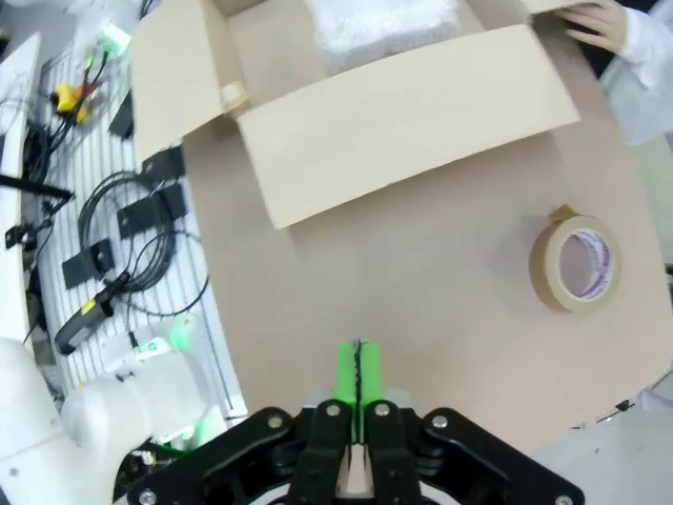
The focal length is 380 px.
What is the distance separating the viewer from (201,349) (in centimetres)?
60.5

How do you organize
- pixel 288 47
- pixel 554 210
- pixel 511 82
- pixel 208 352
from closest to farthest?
pixel 511 82 → pixel 554 210 → pixel 288 47 → pixel 208 352

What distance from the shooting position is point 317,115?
0.35 meters

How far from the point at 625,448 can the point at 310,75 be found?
1.76m

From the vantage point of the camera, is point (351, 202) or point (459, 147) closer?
point (459, 147)

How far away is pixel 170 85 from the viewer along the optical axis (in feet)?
1.23

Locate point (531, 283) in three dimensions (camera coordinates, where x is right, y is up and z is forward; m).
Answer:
(0.233, -0.026, 0.407)

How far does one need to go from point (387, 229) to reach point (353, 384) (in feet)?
1.08

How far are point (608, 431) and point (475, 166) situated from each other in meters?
1.41

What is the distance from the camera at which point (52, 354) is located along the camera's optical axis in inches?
26.91

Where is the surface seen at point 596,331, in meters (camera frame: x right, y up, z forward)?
(0.329, -0.089, 0.389)

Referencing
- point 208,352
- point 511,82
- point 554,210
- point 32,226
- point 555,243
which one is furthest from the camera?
point 32,226

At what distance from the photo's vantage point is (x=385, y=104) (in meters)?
0.34

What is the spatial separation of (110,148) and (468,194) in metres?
0.70

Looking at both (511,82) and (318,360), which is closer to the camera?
(511,82)

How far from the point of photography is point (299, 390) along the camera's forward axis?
17.14 inches

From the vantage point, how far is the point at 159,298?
2.057ft

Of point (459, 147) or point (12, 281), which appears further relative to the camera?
point (12, 281)

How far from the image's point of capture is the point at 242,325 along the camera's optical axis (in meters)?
0.45

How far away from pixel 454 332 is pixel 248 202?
0.30 metres

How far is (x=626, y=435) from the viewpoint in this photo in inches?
43.31

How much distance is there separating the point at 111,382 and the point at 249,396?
0.19 m

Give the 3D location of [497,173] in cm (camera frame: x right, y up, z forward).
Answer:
(19.7, 10.8, 42.1)
